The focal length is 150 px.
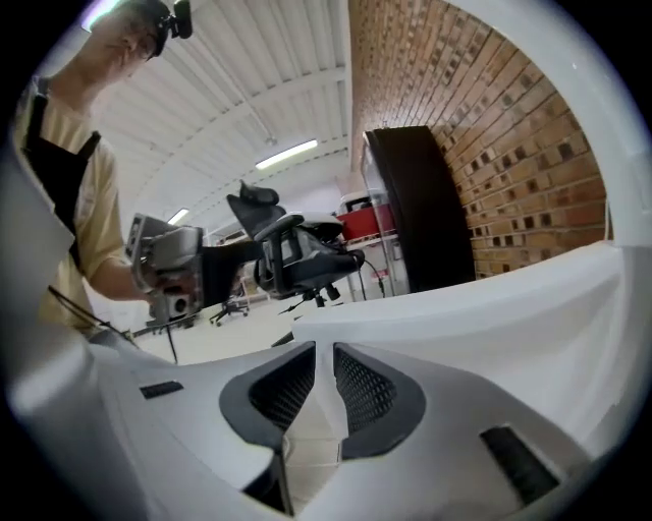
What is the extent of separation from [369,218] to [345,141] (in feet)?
9.315

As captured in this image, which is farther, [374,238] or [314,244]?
[374,238]

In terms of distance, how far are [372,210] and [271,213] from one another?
0.737m

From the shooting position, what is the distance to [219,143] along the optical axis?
6.349 feet

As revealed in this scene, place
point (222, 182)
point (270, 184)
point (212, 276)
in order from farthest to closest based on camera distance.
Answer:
point (270, 184)
point (222, 182)
point (212, 276)

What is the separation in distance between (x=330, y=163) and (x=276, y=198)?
115.34 inches

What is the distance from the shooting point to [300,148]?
2.306m

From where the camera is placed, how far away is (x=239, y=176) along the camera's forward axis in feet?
9.945

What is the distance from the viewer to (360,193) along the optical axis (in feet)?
4.372

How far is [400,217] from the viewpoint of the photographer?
68.4cm

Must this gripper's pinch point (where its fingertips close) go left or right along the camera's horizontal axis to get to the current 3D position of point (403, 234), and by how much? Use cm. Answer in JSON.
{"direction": "right", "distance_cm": 37.1}

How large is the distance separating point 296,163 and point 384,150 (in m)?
3.279

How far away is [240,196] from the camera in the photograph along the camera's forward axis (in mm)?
878

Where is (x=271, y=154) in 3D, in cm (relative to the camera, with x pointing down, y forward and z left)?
(-226.8, 271.0, 118.2)

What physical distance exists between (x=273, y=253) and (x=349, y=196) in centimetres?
101.2

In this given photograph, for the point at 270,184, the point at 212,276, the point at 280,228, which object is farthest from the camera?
the point at 270,184

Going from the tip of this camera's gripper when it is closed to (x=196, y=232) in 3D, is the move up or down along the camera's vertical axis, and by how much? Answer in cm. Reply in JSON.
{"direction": "up", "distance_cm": 7.8}

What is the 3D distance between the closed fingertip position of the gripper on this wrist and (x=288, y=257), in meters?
0.602

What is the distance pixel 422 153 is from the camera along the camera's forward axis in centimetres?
64.0

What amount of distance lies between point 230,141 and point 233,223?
2.108m

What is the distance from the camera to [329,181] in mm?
3535

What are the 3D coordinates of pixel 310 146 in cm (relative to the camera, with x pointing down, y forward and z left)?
(-207.1, 233.2, 31.9)

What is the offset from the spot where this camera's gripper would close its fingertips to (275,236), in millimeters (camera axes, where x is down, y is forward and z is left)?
(-157, 485, 204)

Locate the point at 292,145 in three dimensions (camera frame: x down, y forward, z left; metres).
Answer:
(-2.408, 2.650, 0.721)

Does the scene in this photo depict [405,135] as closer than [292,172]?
Yes

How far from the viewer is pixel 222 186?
3134 millimetres
